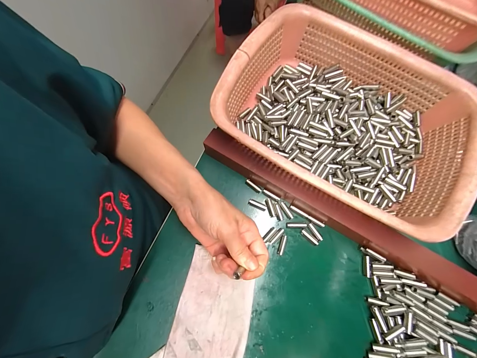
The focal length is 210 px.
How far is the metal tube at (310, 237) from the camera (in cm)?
26.5
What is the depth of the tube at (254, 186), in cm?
28.3
